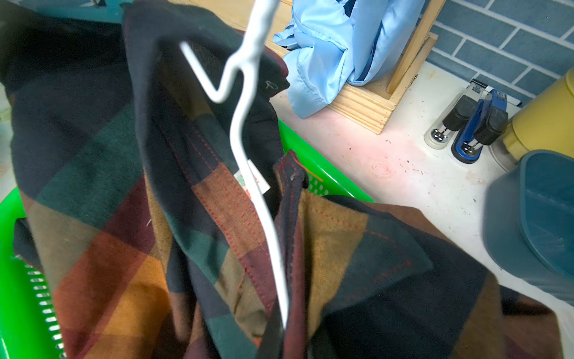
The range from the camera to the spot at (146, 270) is 4.7 inches.
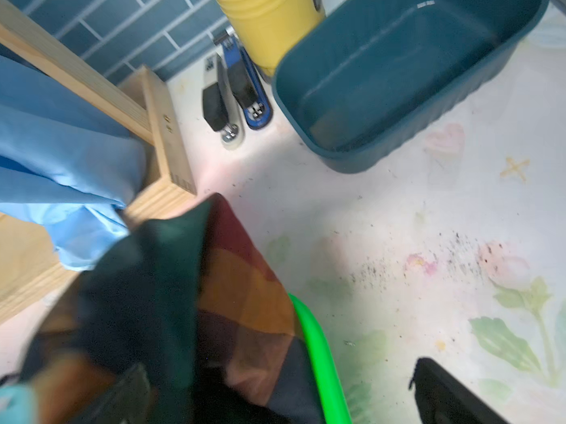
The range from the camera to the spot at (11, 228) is 21.7 inches.
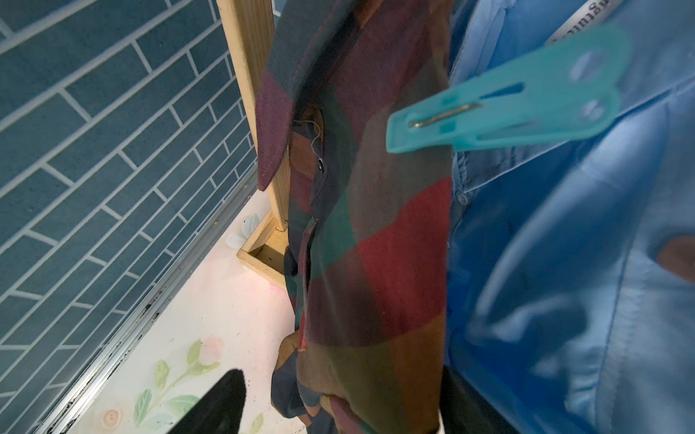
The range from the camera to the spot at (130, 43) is 11.4 inches.
